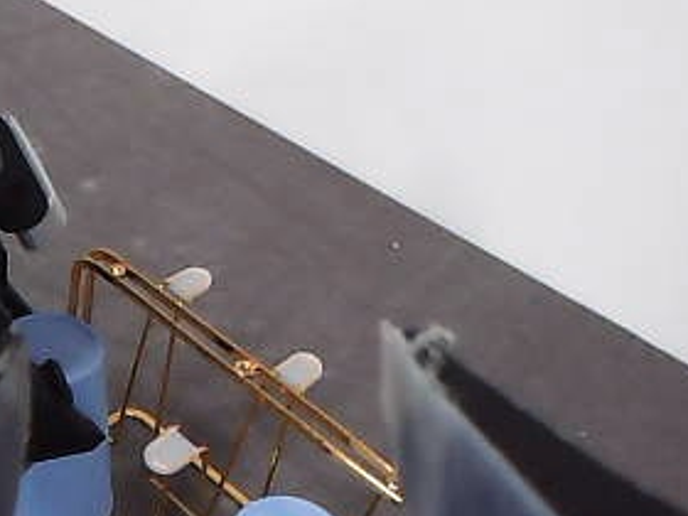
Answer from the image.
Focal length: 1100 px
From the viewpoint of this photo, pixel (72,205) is 86.2cm away.
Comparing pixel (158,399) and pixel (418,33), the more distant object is pixel (418,33).
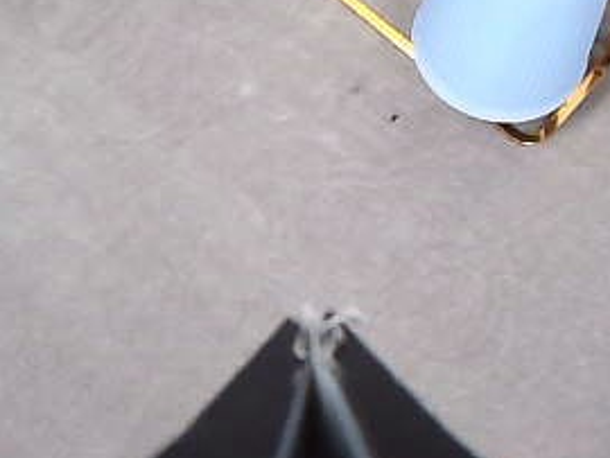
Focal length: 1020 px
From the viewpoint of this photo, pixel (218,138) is 49.2cm away.
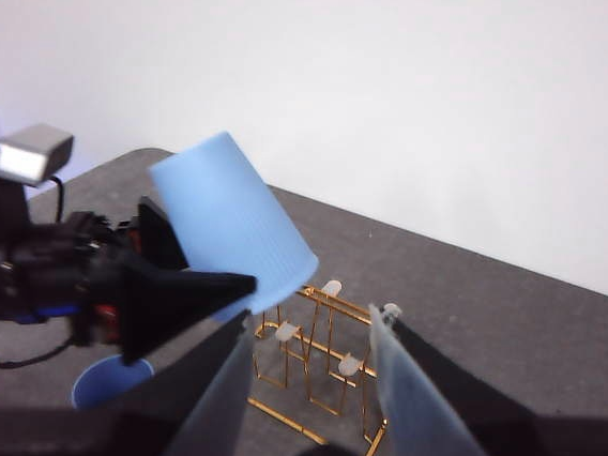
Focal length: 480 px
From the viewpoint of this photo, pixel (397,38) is 77.9cm away.
